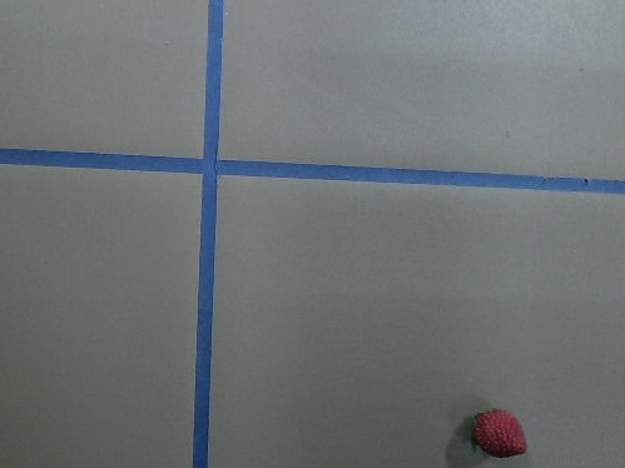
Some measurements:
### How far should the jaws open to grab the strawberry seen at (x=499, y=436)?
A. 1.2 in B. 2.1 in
A

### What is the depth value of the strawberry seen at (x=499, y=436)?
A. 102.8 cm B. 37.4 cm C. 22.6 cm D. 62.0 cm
B

